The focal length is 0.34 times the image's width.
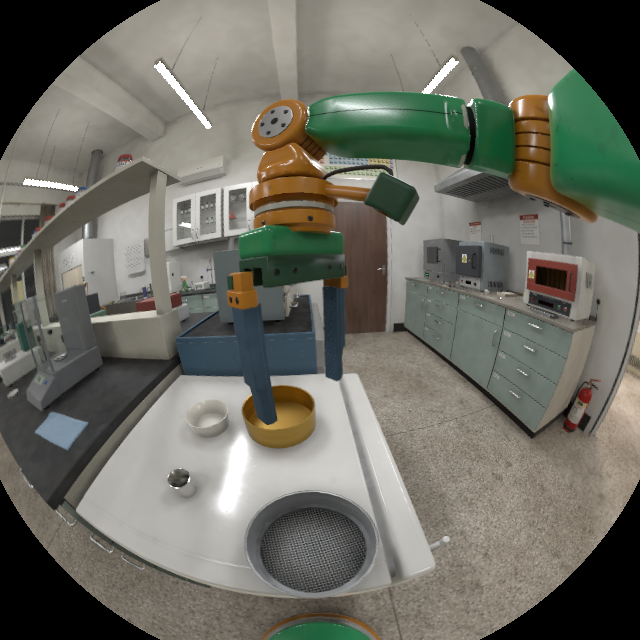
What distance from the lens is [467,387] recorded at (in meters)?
1.723

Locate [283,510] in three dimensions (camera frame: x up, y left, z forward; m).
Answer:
(-0.266, 0.051, 0.215)

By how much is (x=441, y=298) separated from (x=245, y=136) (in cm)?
366.1

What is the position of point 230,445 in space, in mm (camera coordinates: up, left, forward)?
(-244, 174, 345)

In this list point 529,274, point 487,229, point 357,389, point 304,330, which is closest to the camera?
point 357,389

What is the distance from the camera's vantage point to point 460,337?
1884 mm

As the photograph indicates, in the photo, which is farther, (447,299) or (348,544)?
(447,299)

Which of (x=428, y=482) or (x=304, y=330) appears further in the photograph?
(x=428, y=482)

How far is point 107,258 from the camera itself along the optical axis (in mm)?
2469

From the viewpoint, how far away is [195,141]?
2.268 m

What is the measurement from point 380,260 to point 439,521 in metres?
3.143

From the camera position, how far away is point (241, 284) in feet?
0.409

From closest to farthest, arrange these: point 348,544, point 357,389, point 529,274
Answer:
point 348,544 < point 357,389 < point 529,274

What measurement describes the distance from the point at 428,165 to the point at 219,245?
142.86 inches

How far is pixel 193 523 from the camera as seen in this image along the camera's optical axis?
17.1cm

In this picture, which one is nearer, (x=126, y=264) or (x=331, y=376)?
(x=331, y=376)

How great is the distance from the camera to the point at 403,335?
3.223 m

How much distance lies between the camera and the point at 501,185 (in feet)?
4.164

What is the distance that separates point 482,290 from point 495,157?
7.414ft

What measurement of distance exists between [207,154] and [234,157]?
50.9 centimetres

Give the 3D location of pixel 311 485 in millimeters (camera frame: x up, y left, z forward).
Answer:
(-259, 13, 269)

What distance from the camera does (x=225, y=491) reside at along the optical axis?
0.796 ft

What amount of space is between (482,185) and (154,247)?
102.11 inches
